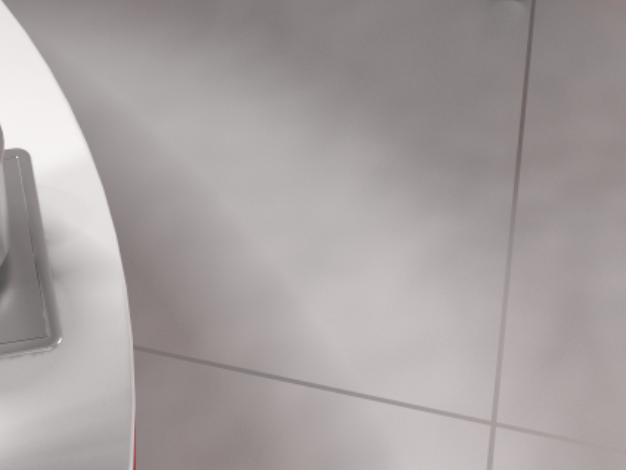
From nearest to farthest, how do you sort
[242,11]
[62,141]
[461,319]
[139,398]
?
[62,141] → [139,398] → [461,319] → [242,11]

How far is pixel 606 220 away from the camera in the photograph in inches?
110

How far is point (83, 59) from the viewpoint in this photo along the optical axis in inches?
116

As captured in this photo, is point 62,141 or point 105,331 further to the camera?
point 62,141

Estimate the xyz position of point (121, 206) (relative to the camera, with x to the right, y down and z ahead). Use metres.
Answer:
(-0.40, -0.06, 2.69)

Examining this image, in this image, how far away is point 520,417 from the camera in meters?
2.49

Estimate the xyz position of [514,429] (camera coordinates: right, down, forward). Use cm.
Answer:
(37, 36, 247)

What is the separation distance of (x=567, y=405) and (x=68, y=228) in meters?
1.27

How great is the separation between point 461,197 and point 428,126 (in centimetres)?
21

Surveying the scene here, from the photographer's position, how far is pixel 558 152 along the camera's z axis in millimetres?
2901

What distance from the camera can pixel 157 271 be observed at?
2.60 m

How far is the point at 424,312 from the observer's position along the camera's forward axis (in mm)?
2610

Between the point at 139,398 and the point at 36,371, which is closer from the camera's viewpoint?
the point at 36,371

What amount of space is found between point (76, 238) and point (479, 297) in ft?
4.15

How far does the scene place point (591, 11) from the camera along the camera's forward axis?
3.19 meters

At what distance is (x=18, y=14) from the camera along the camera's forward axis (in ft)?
9.86

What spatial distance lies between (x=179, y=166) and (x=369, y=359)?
23.6 inches

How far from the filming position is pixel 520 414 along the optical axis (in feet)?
8.18

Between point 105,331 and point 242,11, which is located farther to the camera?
point 242,11

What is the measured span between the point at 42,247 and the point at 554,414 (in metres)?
1.28

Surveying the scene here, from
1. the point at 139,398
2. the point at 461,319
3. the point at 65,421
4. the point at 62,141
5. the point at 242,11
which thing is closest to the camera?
the point at 65,421

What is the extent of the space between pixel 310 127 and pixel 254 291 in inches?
18.1

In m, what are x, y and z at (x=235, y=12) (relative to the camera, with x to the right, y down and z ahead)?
(-0.18, -0.53, 3.08)
